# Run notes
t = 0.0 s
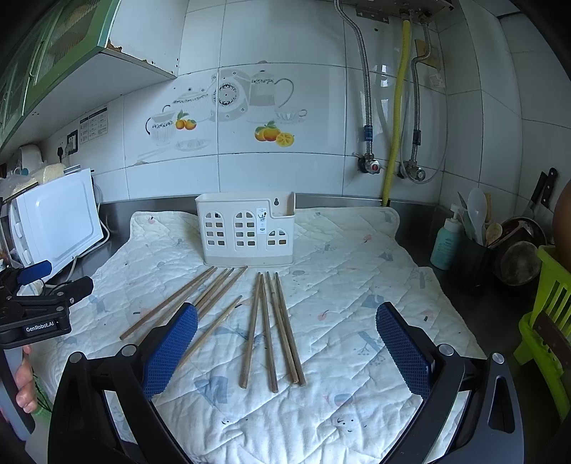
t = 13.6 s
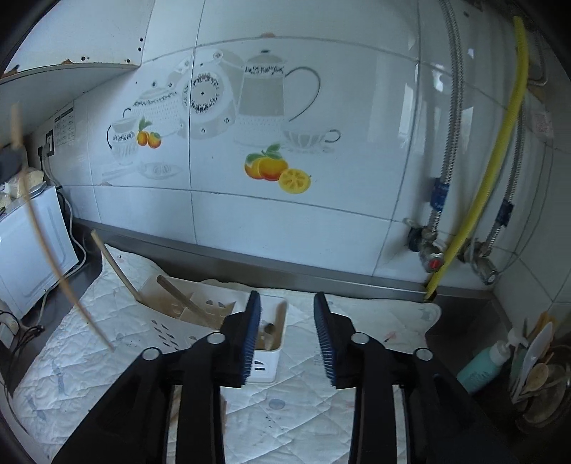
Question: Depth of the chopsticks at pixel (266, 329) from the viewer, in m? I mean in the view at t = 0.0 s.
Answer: 0.29

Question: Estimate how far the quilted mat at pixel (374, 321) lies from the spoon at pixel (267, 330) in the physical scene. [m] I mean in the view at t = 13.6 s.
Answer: 0.22

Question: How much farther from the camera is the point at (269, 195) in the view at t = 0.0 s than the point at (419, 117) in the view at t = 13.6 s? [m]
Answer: 0.23

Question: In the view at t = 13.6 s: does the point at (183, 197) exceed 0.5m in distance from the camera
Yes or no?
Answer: no

